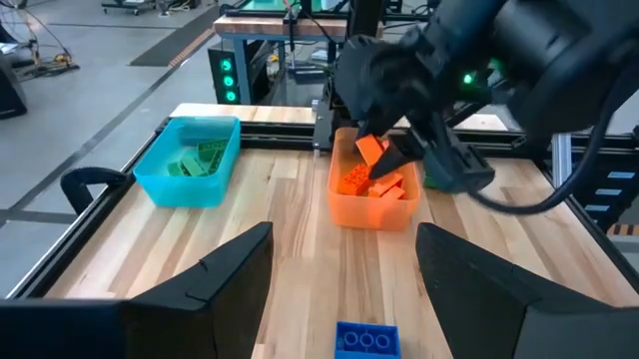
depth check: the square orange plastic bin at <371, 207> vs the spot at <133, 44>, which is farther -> The spot at <133, 44>.
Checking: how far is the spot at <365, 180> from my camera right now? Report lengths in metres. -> 0.519 m.
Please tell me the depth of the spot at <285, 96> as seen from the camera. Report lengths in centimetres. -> 257.0 cm.
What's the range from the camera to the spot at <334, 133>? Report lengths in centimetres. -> 62.3 cm.
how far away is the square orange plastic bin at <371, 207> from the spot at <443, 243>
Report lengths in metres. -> 0.356 m.
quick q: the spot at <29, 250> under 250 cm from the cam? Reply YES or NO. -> YES.
